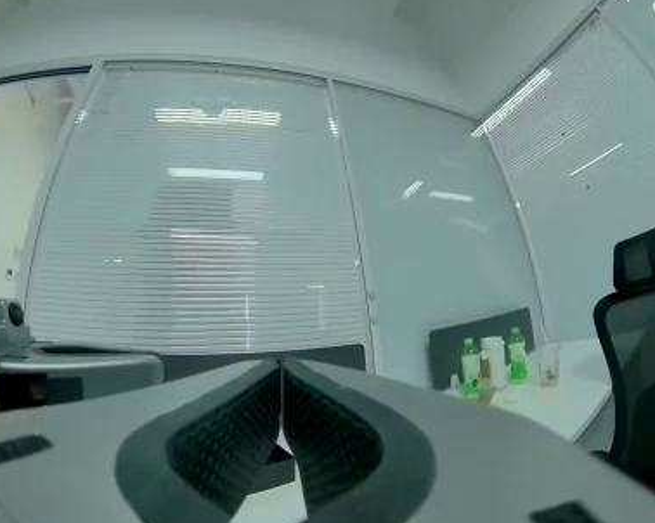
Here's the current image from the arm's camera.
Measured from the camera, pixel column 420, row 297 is 1113 mm away.
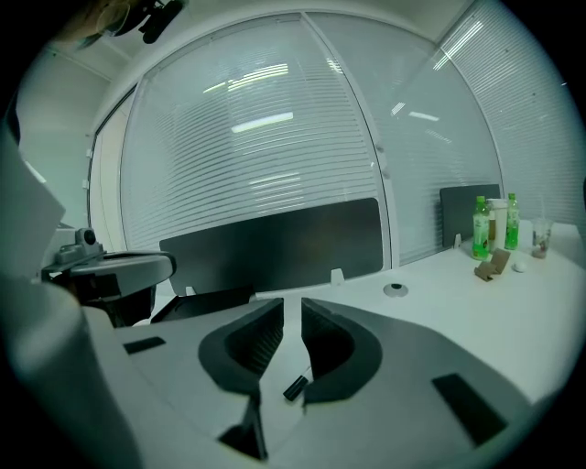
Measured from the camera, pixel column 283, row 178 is 420 mm away.
